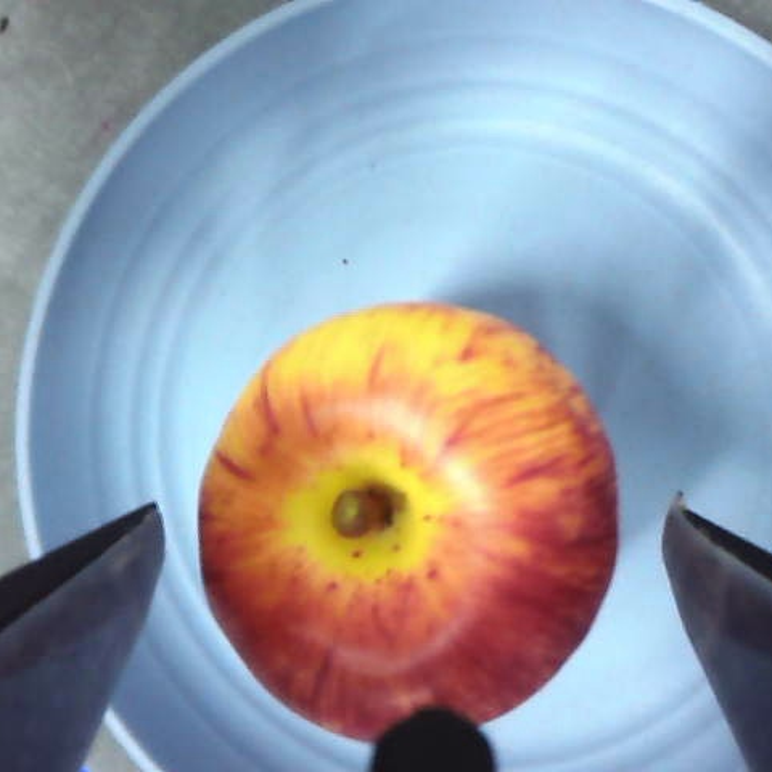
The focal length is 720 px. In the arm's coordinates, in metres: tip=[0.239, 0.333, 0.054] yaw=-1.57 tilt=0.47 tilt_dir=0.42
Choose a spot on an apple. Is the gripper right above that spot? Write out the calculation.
Apple: at (407, 494)
Going straight down, the gripper lands at: (422, 523)
Error right in the image ~ 0.003 m
Error up in the image ~ 0.008 m
Image right, in the arm's axes = (cos(yaw), sin(yaw)) = (cos(-1.57), sin(-1.57)) = (0.001, -1.000)
Image up, in the arm's axes = (-sin(yaw), cos(yaw)) = (1.000, 0.001)
Move = error right * image right + error up * image up = 0.003 * (0.001, -1.000) + 0.008 * (1.000, 0.001) = (0.008, -0.003) m
Target = tip + move = (0.239, 0.333) + (0.008, -0.003) = (0.247, 0.330) m
Distance to move = sqrt(0.008**2 + (-0.003)**2) = 0.009 m
Lined up (within 0.02 m)? 0.009 < 0.02, so yes
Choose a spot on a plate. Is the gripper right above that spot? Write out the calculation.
Plate: at (611, 176)
Going straight down, the gripper lands at: (422, 523)
Error right in the image ~ 0.035 m
Error up in the image ~ 0.072 m
Image right, in the arm's axes = (cos(yaw), sin(yaw)) = (cos(-1.57), sin(-1.57)) = (0.001, -1.000)
Image up, in the arm's axes = (-sin(yaw), cos(yaw)) = (1.000, 0.001)
Move = error right * image right + error up * image up = 0.035 * (0.001, -1.000) + 0.072 * (1.000, 0.001) = (0.072, -0.035) m
Target = tip + move = (0.239, 0.333) + (0.072, -0.035) = (0.311, 0.298) m
Distance to move = sqrt(0.072**2 + (-0.035)**2) = 0.080 m
Lined up (within 0.02 m)? 0.080 >= 0.02, so no
